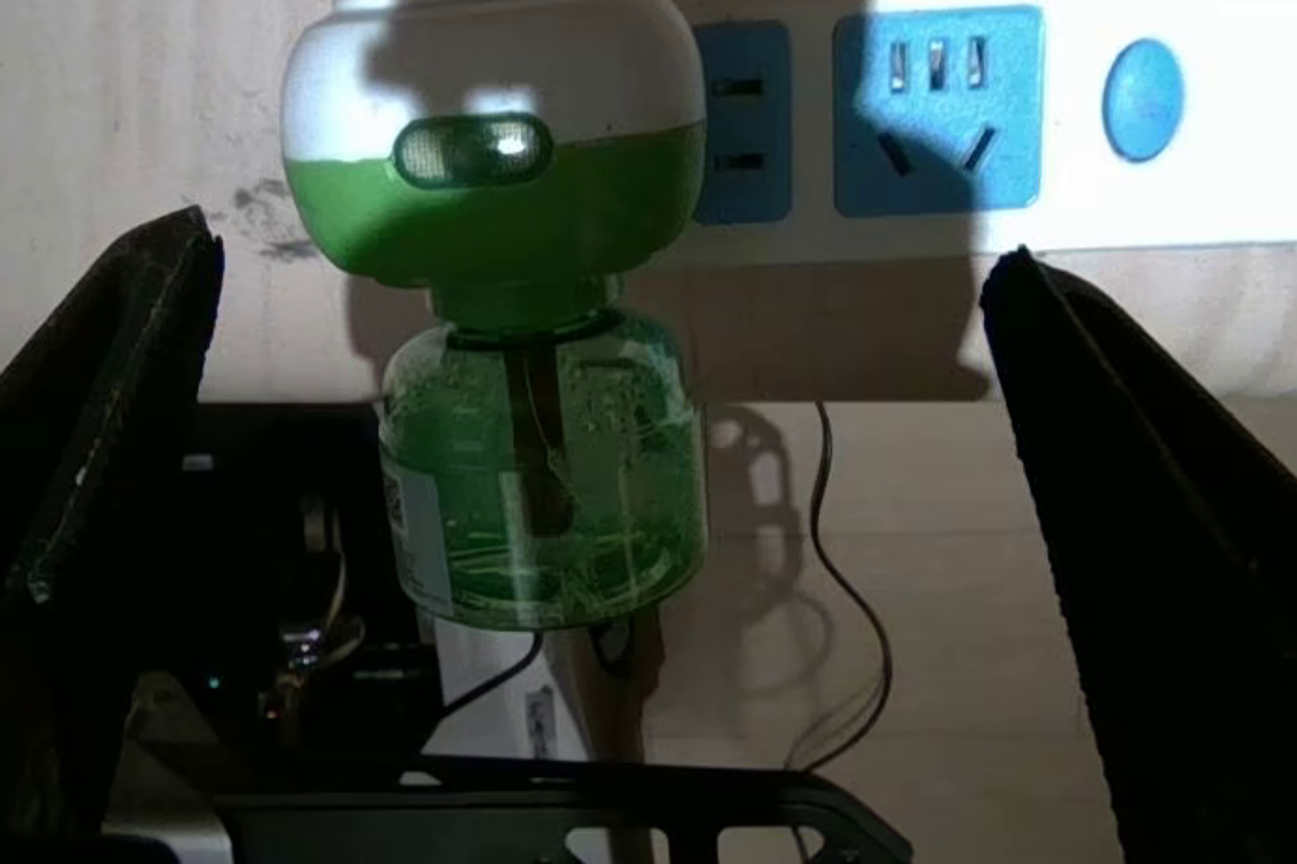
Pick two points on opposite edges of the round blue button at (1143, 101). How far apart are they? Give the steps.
True size ~ 2.1 cm
Edge pixels: (1143, 40), (1143, 162)
Size in the image = 162 - 40 = 122 px
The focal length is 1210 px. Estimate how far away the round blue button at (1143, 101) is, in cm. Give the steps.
Distance from the camera = focal length * true size / size in the image = 1210 * 2.1 / 122 = 20.8 cm
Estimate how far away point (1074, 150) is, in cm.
21.0
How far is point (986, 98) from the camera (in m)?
0.210
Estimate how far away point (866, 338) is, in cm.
25.7
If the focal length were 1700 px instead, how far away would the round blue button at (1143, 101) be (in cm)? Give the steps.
Distance from the camera = focal length * true size / size in the image = 1700 * 2.1 / 122 = 29.3 cm
